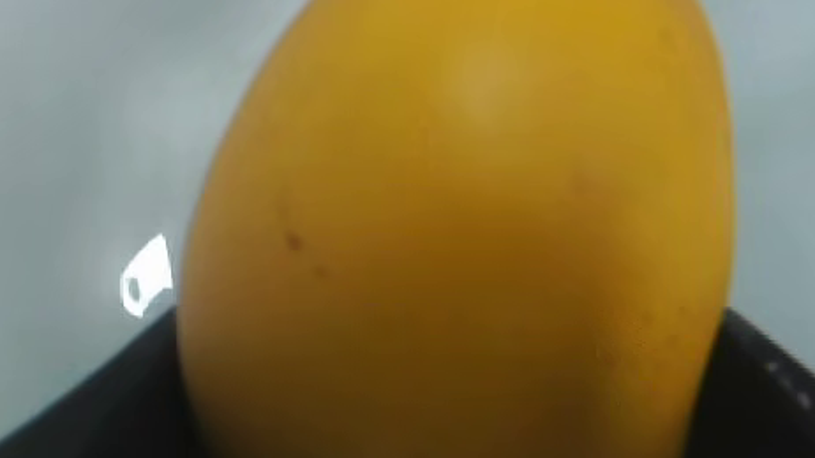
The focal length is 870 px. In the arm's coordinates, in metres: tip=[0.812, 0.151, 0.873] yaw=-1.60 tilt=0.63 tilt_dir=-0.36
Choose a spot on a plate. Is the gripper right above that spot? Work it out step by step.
Plate: pixel (80, 6)
Going straight down, the gripper lands at: (450, 389)
Gap right in the picture ≈ -0.062 m
Gap up in the picture ≈ 0.071 m
Picture right, in the arm's axes = (cos(yaw), sin(yaw)) = (cos(-1.60), sin(-1.60)) = (-0.029, -1.000)
Picture up, in the arm's axes = (-sin(yaw), cos(yaw)) = (1.000, -0.029)
Move = gap right × picture right + gap up × picture up = -0.062 × (-0.029, -1.000) + 0.071 × (1.000, -0.029) = (0.073, 0.060) m
New position = tip + move = (0.812, 0.151) + (0.073, 0.060) = (0.885, 0.211) m
Distance to move = √(0.073² + 0.060²) = 0.094 m
Lined up (within 0.02 m)? 0.094 ≥ 0.02, so no
